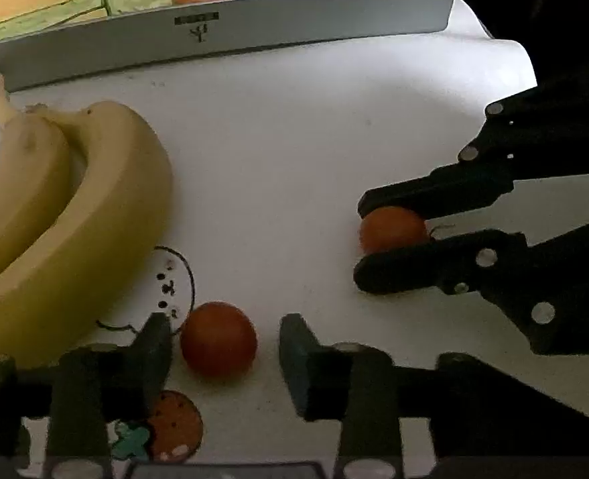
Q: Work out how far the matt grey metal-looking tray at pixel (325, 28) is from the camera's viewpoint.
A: The matt grey metal-looking tray at pixel (325, 28) sits about 27.3 cm away.
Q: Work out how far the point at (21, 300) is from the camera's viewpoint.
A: The point at (21, 300) sits about 13.9 cm away.
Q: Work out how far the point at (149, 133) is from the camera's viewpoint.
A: The point at (149, 133) sits about 19.5 cm away.
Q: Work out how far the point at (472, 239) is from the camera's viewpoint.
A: The point at (472, 239) sits about 15.6 cm away.
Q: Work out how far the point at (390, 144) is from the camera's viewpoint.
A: The point at (390, 144) sits about 23.8 cm away.
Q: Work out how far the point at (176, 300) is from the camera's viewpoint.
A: The point at (176, 300) sits about 17.8 cm away.
